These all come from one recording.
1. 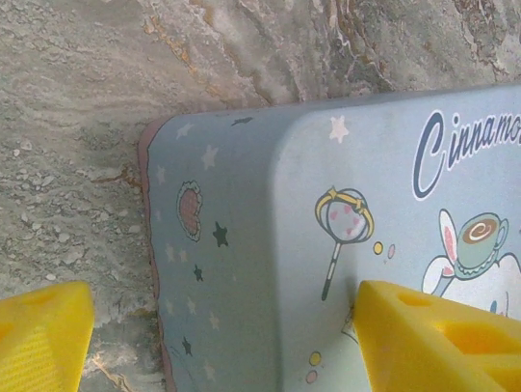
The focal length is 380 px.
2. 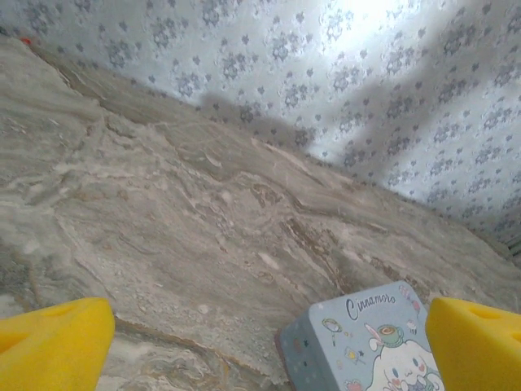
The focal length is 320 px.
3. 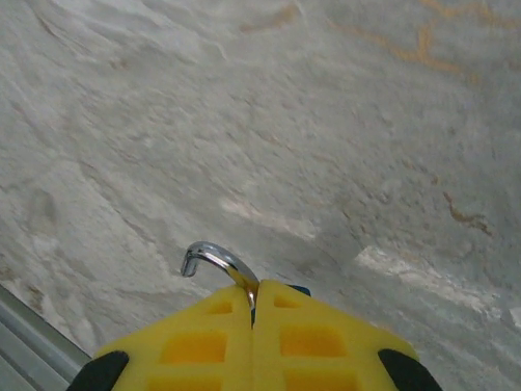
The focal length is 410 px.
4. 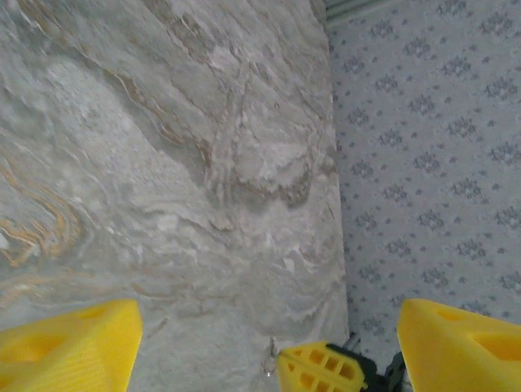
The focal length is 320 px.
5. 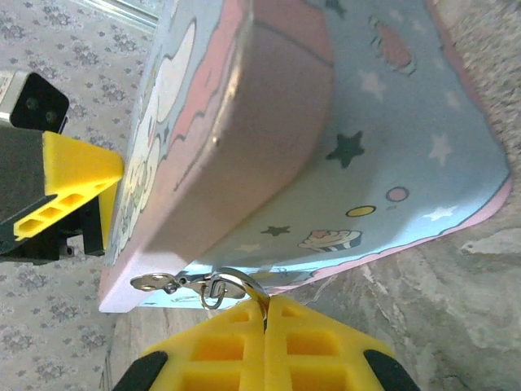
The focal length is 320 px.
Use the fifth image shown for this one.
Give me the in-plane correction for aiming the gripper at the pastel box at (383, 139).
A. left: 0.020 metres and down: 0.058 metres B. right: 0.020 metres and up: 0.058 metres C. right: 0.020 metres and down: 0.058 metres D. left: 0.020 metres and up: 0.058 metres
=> B.
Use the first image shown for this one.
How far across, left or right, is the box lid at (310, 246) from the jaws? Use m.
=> right: 0.019 metres
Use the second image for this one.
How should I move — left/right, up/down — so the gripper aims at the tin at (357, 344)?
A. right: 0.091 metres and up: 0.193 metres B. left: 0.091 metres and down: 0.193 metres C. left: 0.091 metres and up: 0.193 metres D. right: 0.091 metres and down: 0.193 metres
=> D.
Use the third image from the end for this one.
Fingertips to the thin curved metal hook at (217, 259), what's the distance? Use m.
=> 0.014 metres
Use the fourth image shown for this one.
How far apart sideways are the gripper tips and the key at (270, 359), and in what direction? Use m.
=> right: 0.009 metres
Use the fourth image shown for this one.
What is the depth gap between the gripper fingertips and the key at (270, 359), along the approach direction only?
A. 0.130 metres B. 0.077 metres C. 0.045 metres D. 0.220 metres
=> D.
